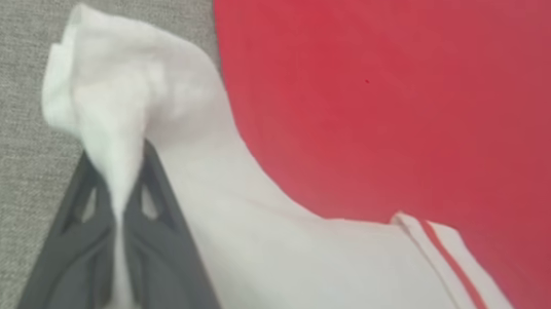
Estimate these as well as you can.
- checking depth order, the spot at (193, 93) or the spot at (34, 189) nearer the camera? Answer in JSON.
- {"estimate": "spot at (193, 93)"}
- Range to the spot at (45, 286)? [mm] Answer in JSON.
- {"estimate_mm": 64}
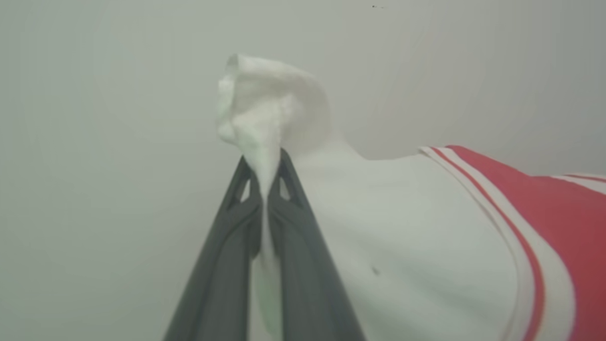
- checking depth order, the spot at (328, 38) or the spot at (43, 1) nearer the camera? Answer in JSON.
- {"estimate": "spot at (43, 1)"}
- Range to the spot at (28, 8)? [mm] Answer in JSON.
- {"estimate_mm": 315}
